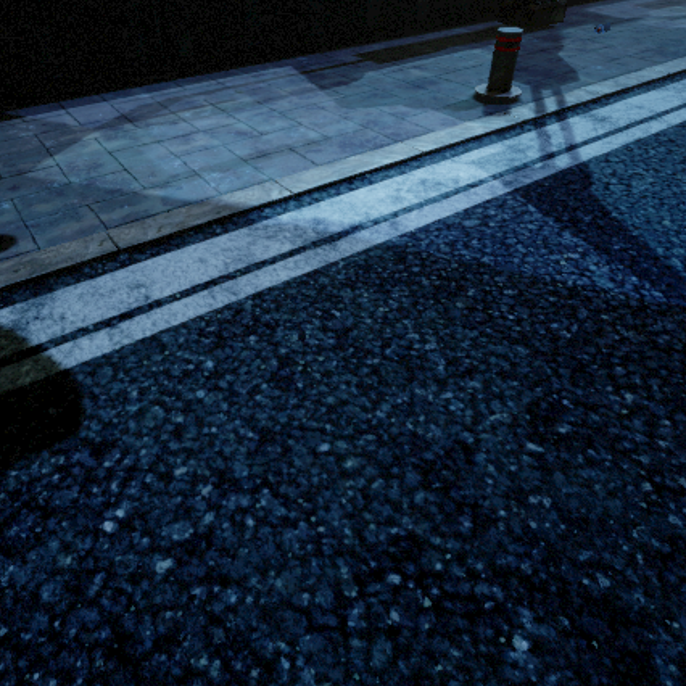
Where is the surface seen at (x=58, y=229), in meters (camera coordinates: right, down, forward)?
(-1.85, -0.74, 3.21)

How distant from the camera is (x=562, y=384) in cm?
231

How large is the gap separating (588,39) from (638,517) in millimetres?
7597

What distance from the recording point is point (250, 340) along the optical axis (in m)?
2.47

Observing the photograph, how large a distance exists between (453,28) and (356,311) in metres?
7.11

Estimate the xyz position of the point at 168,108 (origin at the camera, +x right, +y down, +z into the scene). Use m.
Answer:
(-1.76, -2.35, 4.98)

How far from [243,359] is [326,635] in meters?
1.21

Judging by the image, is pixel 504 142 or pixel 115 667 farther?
pixel 504 142

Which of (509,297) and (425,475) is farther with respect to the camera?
(509,297)

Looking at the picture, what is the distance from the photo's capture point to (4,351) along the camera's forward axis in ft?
7.75

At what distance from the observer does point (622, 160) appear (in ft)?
13.5

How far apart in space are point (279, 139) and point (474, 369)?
3.00 meters

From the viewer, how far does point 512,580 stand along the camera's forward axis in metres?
1.68

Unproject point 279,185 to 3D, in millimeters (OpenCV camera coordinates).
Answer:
(-470, -1142, 3677)

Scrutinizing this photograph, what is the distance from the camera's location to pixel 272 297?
273 centimetres

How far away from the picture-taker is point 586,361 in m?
2.42

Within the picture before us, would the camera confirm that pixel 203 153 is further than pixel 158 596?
Yes

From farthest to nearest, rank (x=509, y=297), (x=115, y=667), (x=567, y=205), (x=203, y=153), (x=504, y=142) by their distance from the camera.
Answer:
(x=504, y=142)
(x=203, y=153)
(x=567, y=205)
(x=509, y=297)
(x=115, y=667)

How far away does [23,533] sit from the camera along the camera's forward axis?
1.72 m

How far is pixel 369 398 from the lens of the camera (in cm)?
222

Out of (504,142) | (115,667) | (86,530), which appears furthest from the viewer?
(504,142)

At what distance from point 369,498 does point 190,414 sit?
0.81m

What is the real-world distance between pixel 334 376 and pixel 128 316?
1.13m
